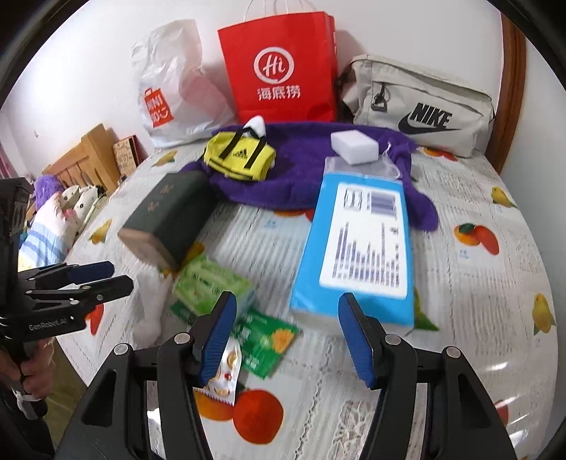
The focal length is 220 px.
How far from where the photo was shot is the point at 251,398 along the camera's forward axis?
5.78 inches

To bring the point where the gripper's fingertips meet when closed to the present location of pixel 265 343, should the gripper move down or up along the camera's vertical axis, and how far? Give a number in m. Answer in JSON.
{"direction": "down", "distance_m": 0.050}

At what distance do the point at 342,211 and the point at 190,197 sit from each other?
0.580ft

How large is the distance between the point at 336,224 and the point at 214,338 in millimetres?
133

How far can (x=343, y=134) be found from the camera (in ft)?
1.059

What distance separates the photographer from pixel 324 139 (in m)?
0.385

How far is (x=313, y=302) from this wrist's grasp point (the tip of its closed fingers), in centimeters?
2.0

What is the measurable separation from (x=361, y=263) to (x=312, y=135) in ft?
1.068

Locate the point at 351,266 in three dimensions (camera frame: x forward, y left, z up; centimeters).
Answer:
(15.1, -4.6, -1.9)

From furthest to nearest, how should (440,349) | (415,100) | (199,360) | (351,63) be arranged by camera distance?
(351,63), (415,100), (440,349), (199,360)

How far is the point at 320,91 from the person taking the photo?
0.365 m

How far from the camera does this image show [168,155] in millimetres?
460

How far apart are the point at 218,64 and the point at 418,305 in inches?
27.01

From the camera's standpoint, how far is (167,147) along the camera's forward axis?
487 millimetres

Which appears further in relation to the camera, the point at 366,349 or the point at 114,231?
the point at 114,231

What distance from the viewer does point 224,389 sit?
0.148 metres

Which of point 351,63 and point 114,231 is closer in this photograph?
point 114,231

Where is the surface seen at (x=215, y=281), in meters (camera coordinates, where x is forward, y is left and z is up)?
(0.187, 0.065, -0.037)

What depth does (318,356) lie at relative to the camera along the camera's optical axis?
0.165 metres

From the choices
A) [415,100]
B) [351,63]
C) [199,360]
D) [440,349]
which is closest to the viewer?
[199,360]

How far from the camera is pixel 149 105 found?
1.226 feet

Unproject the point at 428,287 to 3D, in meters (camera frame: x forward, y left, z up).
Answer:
(0.190, -0.148, -0.049)

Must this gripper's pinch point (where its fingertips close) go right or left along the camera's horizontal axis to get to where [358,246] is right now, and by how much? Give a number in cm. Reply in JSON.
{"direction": "right", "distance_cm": 5.4}

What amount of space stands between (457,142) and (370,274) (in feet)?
1.378

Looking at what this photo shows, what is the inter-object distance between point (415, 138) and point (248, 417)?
1.682ft

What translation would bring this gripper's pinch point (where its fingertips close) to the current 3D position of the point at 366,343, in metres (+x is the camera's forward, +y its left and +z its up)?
(-0.057, -0.029, -0.003)
